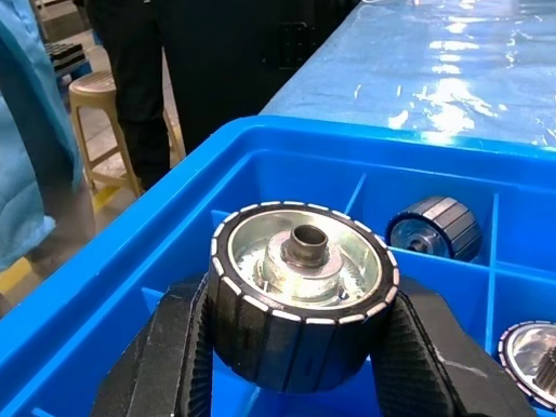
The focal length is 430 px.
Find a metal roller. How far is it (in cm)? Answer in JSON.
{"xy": [303, 280], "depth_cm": 7.7}
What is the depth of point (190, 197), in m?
0.169
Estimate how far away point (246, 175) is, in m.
0.199
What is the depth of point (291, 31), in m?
0.746
